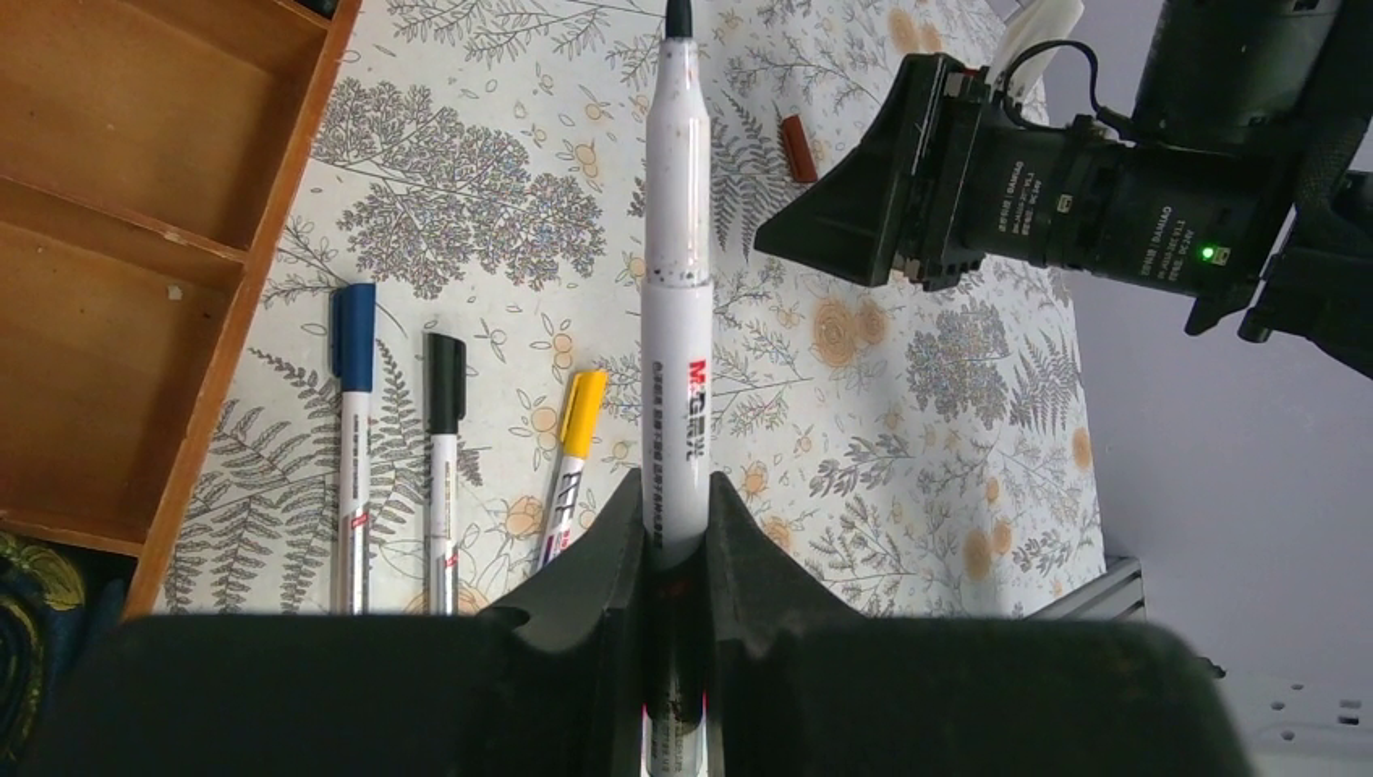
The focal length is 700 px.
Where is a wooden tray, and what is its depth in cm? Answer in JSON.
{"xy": [164, 93], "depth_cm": 23.2}
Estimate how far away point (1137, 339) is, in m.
0.691
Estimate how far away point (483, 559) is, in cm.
28.9
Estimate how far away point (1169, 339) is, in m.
0.671
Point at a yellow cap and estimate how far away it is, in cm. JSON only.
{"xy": [588, 384], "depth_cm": 31.9}
